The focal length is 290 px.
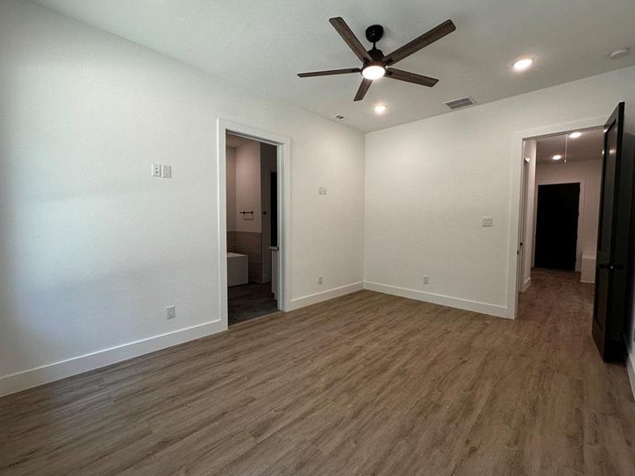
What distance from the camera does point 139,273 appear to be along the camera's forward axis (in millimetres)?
2575

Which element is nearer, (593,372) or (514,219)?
(593,372)

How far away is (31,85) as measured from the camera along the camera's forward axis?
80.1 inches

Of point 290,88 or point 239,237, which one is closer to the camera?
point 290,88

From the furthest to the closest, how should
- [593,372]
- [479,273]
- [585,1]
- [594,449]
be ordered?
[479,273] → [593,372] → [585,1] → [594,449]

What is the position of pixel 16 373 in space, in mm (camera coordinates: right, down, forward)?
(-2123, 959, 2034)

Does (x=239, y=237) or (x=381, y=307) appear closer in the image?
(x=381, y=307)

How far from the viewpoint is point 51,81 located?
2110 millimetres

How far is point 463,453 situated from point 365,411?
0.58 m

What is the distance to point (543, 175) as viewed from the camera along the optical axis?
7354mm

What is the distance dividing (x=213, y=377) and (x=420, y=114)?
4093 mm

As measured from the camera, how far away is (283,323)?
11.3ft

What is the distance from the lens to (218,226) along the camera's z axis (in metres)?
3.07

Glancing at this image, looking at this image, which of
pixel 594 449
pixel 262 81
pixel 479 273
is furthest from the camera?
pixel 479 273

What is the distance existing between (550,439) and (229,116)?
3.70 m

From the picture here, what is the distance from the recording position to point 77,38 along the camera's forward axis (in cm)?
221

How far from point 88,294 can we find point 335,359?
2115 millimetres

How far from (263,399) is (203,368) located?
696 millimetres

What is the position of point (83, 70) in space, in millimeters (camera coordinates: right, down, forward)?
(-1823, -1309, 2240)

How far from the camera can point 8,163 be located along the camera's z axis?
6.44 feet

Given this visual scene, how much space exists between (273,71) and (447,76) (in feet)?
5.97

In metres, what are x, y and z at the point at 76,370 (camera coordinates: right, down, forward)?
(-1.90, 1.05, 2.28)

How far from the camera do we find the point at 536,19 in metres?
2.14
